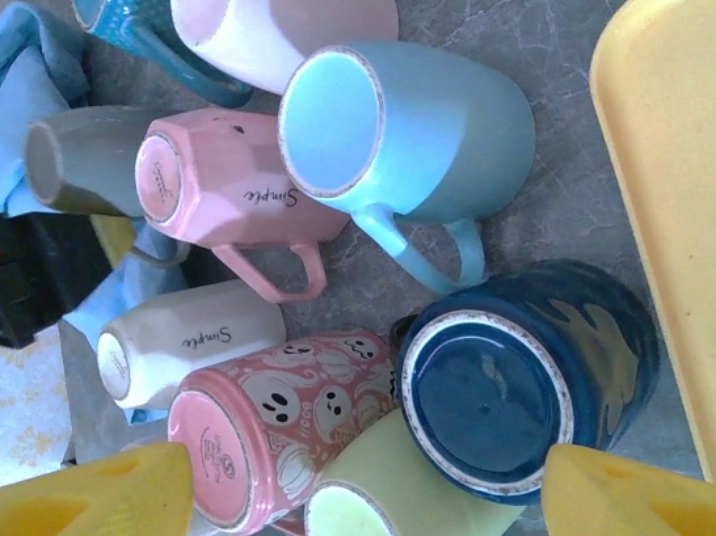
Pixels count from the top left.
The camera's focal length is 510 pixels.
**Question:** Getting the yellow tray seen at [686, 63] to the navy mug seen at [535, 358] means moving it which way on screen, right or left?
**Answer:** left

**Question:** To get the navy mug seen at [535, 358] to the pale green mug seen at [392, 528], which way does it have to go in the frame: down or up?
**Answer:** down

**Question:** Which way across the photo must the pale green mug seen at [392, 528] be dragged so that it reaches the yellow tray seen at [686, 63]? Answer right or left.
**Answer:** right

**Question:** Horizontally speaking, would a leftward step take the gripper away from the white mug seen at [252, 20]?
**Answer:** No

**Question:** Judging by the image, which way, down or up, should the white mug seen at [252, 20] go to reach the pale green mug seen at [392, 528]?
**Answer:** down

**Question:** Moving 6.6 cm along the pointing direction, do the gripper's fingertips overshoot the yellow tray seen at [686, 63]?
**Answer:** No

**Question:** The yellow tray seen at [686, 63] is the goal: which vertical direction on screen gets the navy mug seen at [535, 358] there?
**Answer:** up

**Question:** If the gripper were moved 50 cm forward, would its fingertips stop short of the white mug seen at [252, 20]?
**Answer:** No

